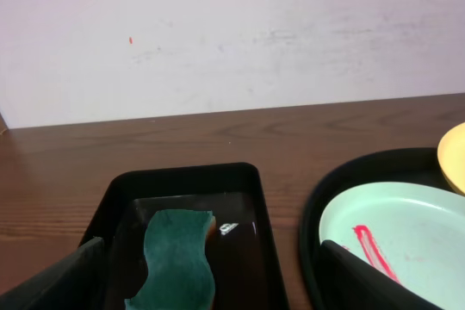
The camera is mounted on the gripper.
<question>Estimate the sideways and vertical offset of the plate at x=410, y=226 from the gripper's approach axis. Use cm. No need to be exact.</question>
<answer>right: 21, down: 12</answer>
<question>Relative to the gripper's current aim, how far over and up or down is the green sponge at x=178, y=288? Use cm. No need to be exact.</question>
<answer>left: 3, down: 13</answer>
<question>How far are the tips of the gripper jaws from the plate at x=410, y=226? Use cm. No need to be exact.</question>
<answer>29</answer>
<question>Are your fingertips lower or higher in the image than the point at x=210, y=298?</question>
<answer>higher</answer>
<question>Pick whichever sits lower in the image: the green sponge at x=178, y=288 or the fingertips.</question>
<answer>the green sponge at x=178, y=288</answer>
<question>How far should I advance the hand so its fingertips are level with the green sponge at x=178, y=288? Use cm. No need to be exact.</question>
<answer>9</answer>
